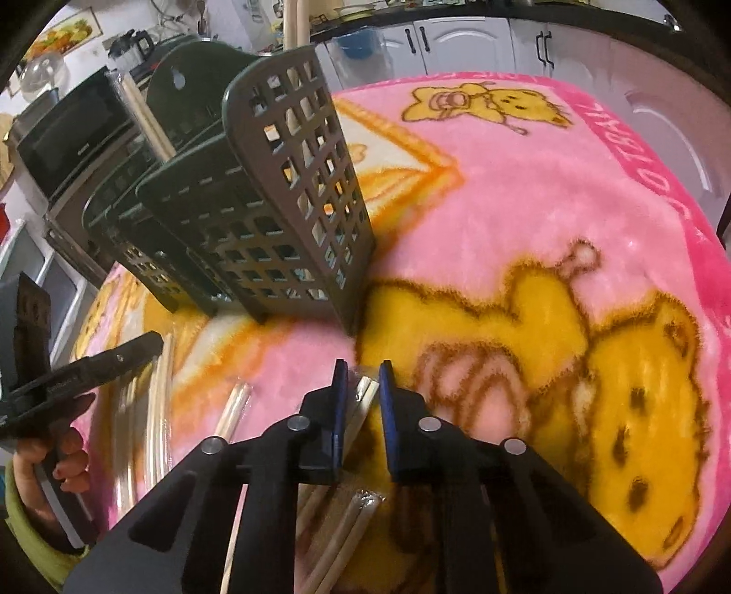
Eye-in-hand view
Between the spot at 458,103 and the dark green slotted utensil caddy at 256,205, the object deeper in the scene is the spot at 458,103.
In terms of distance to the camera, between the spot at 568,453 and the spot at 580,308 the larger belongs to the spot at 580,308.
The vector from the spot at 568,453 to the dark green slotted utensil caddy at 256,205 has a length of 5.9 in.
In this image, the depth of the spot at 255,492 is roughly 2.0 in.
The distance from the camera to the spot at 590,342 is 3.8 in.
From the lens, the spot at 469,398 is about 4.2 in away.
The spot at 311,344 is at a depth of 5.6 in.
